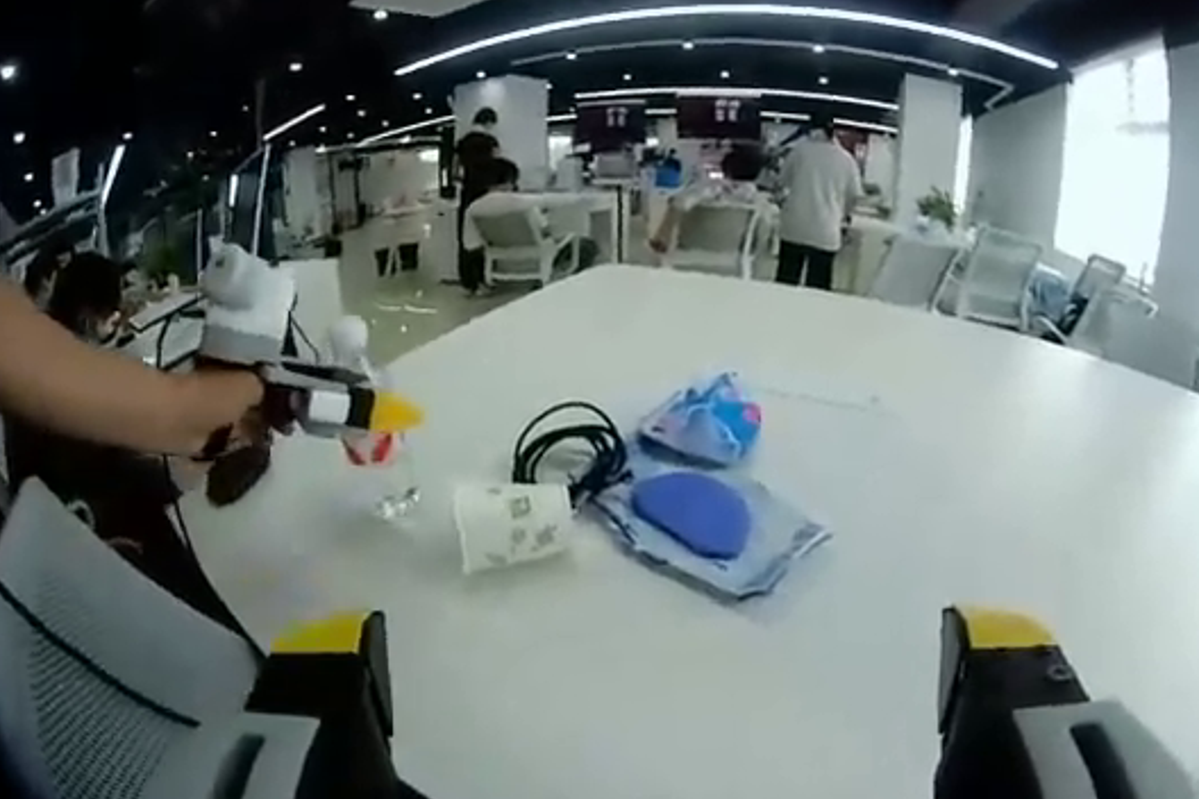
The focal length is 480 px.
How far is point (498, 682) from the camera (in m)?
0.252
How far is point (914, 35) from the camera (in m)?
3.226
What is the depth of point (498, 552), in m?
0.315
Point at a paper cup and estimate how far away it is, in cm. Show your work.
Location: (512, 523)
Edge pixels: (507, 483), (521, 562)
Apparent span = sqrt((521 - 507)**2 + (562 - 483)**2) = 80 px
Physical span ~ 5.8 cm
Depth = focal length * physical span / apparent span = 480 * 5.8 / 80 = 34.8 cm
